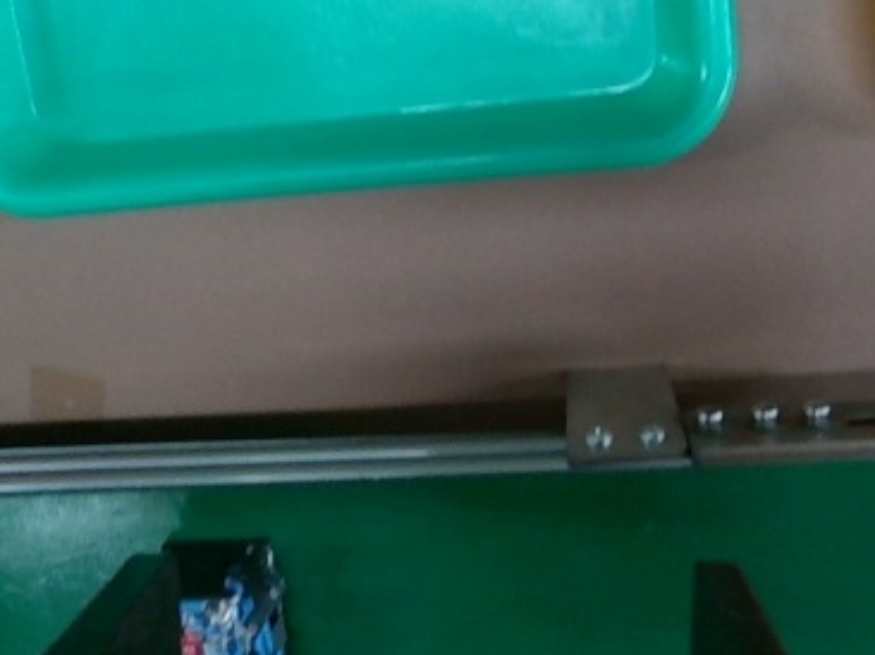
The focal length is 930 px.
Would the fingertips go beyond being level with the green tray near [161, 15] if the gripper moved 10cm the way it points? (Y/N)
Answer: N
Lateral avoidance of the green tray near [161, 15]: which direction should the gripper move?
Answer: right
